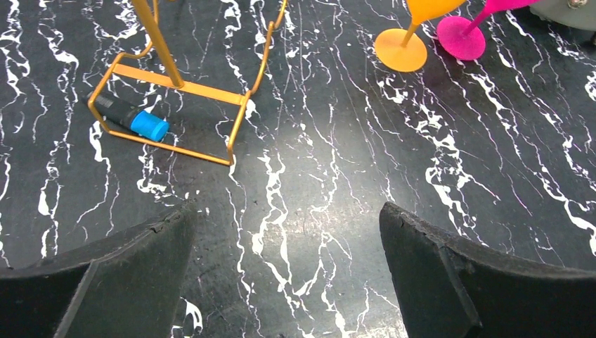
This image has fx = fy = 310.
Give me the side offset to the blue marker at (127,115), measured from the fingertips. [cm] Count right as positive. -18.1
Determine whether the stem at (412,26) is positioned to the right of the gripper in the frame. yes
The blue cap at (147,124) left of the gripper? yes
Looking down the gripper's axis, how far ahead of the tips is the blue cap at (147,124)? [cm] 17.2
How far away does the stem at (412,26) sit from the point where this was shot? [cm] 37.7
